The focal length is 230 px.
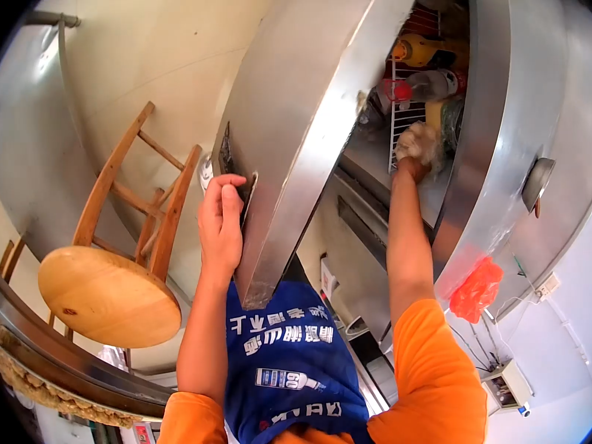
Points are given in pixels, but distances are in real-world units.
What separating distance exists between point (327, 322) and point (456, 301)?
21.08 inches

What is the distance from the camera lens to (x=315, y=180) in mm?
218

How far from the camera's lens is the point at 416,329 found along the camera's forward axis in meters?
0.27

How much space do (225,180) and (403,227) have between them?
333 millimetres

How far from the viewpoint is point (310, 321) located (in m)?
0.55

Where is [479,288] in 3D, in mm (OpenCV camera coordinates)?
(696, 260, 627)

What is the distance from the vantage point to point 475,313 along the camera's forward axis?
24.48 inches

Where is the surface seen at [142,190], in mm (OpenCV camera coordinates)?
(-630, -125, 767)

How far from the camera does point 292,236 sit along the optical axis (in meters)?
0.26

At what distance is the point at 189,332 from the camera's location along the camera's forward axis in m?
0.30

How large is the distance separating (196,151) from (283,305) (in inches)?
23.71

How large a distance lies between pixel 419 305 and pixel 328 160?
260mm

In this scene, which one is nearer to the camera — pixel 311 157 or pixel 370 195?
pixel 311 157

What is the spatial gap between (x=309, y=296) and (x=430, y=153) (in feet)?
1.79

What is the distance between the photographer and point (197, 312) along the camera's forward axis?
301mm

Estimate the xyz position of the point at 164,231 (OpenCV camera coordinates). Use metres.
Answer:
(-0.268, 0.019, 0.407)

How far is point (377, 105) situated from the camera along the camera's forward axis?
631 millimetres

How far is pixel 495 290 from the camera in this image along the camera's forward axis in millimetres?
600

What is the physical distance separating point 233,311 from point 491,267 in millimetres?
897
